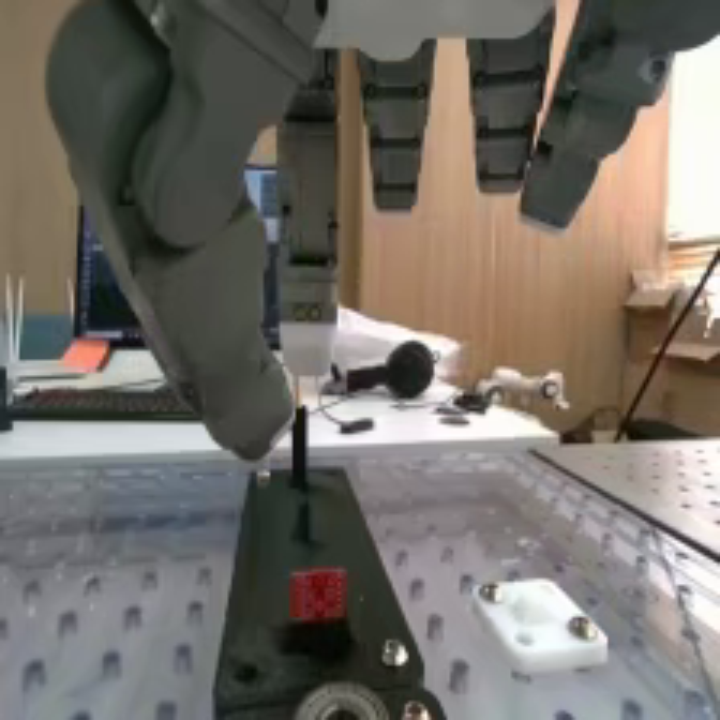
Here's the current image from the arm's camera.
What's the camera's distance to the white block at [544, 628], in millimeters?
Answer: 171 mm
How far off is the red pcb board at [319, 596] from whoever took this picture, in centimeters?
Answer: 16.1 cm
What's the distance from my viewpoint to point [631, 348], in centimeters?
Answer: 303.2 cm
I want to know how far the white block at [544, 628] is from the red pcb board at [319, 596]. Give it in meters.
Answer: 0.089 m
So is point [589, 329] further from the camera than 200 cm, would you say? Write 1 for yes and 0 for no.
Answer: 1
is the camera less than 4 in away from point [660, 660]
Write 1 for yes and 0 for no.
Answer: 0
